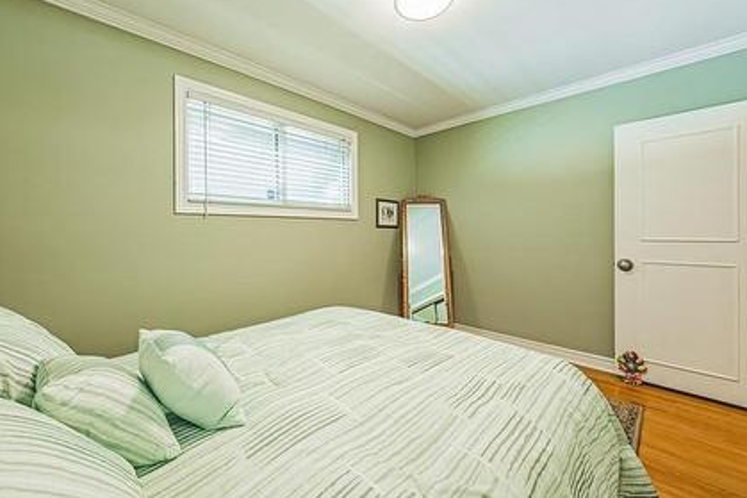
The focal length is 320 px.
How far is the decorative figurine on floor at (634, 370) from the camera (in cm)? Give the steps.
Edges: (632, 350), (632, 384)
Physical size: about 24.6 cm
Apparent size = 384 - 350 = 34 px
Distance from the camera = focal length * physical size / apparent size = 320 * 24.6 / 34 = 231.5 cm
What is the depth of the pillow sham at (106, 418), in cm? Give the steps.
Edges: (37, 368), (180, 452)
Physical size: about 38.9 cm
Apparent size = sqrt((180 - 37)^2 + (452 - 368)^2) = 166 px
Distance from the camera = focal length * physical size / apparent size = 320 * 38.9 / 166 = 75.0 cm
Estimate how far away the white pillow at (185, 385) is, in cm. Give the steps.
Edges: (139, 330), (240, 425)
Physical size: about 38.3 cm
Apparent size = sqrt((240 - 139)^2 + (425 - 330)^2) = 139 px
Distance from the camera = focal length * physical size / apparent size = 320 * 38.3 / 139 = 88.2 cm
